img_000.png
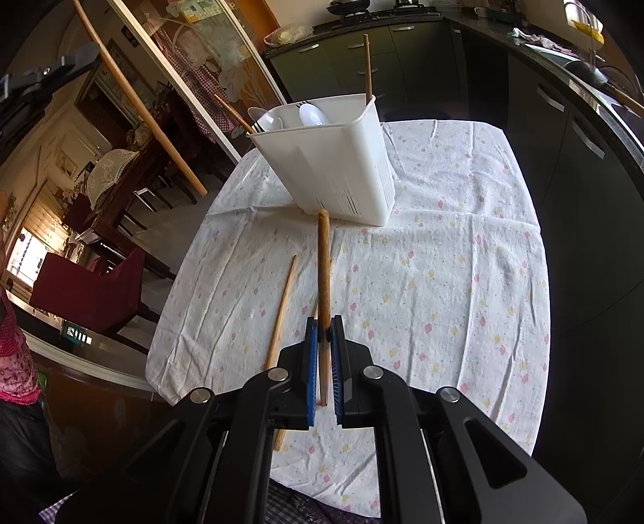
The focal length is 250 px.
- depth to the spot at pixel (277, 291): 0.328 m.
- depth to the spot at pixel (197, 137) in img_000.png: 1.462 m.
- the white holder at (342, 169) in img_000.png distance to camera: 0.241 m.
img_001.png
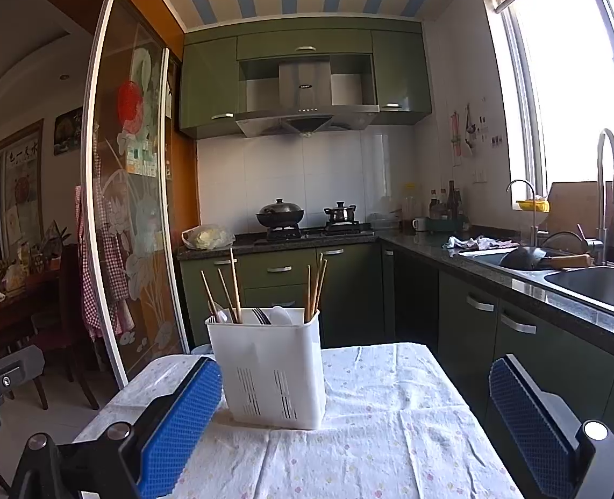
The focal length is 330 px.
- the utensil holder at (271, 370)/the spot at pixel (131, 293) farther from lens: The spot at pixel (131, 293).
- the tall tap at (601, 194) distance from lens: 0.697 m.
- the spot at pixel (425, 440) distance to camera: 0.345 m.
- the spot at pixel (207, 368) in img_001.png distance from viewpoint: 0.109 m.
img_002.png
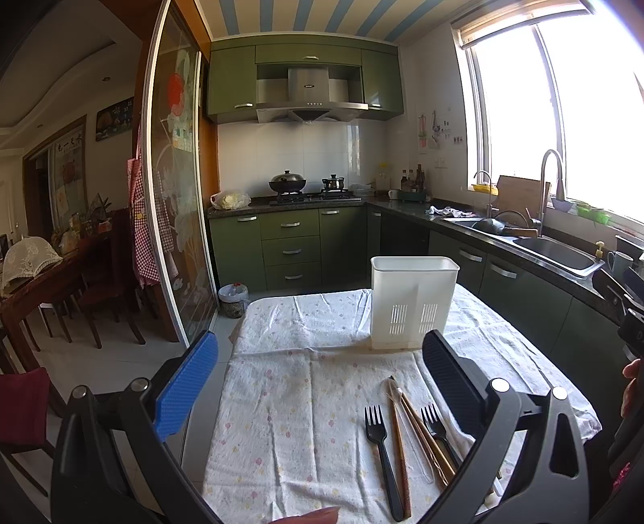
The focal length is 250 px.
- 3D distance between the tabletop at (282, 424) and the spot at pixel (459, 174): 1.874 m.
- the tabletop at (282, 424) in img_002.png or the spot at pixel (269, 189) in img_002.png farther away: The spot at pixel (269, 189) in img_002.png.
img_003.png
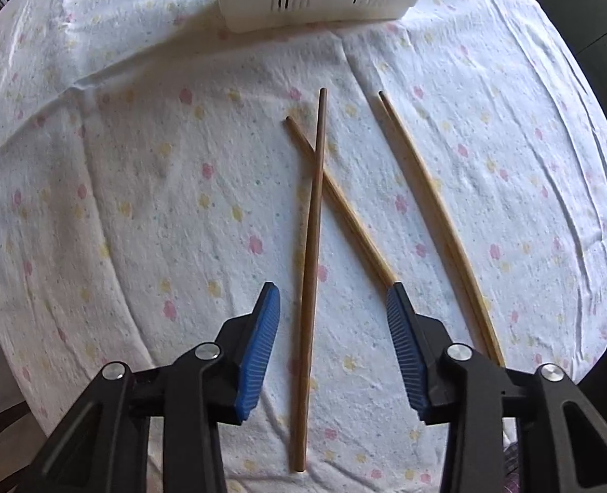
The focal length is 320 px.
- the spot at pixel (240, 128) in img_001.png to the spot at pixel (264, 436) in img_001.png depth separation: 1.942 m.
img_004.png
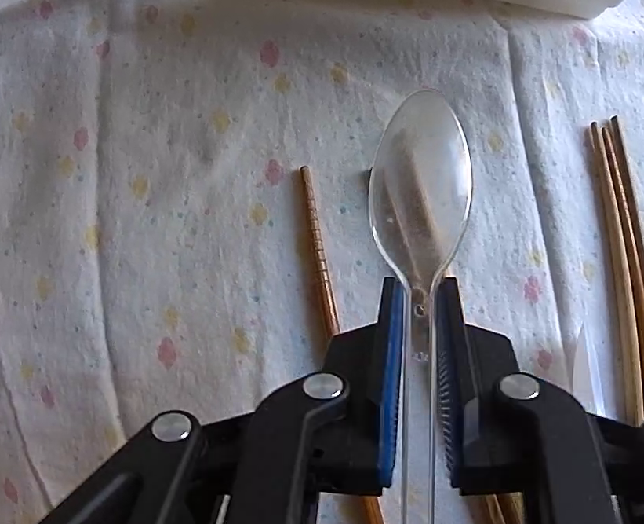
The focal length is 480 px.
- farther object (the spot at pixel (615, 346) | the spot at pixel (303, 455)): The spot at pixel (615, 346).
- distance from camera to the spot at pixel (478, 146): 0.187 m.
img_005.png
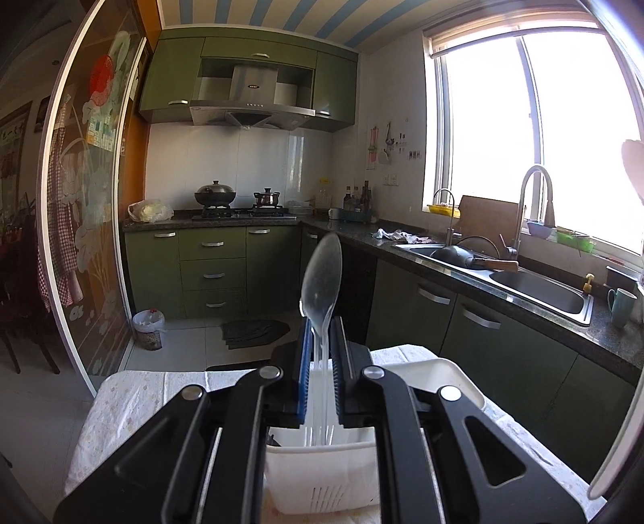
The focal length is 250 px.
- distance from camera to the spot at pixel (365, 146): 1.876 m.
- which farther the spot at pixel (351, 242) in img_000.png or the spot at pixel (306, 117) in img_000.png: The spot at pixel (351, 242) in img_000.png.
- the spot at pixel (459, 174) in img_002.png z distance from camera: 1.538 m.
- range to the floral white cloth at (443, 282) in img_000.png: 0.249 m.
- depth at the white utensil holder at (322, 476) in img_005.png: 0.106 m.
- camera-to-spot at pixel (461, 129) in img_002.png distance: 1.385 m.
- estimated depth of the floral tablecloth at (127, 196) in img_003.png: 0.164 m.
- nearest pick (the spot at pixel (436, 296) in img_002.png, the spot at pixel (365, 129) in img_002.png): The spot at pixel (436, 296) in img_002.png.
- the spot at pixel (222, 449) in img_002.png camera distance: 0.232 m.
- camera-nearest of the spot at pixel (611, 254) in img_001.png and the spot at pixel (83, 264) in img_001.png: The spot at pixel (611, 254) in img_001.png.
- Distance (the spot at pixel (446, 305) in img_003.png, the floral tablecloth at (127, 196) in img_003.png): 0.200 m.
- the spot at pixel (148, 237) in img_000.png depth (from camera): 2.252 m.
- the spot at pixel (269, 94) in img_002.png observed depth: 1.984 m.
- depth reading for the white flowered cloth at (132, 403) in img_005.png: 0.232 m.
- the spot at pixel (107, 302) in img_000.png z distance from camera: 1.114 m.
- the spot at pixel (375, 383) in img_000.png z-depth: 0.072 m.
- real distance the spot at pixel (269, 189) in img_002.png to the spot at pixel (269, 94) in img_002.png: 1.002 m.
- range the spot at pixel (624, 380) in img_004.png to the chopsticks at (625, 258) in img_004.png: 0.056 m.
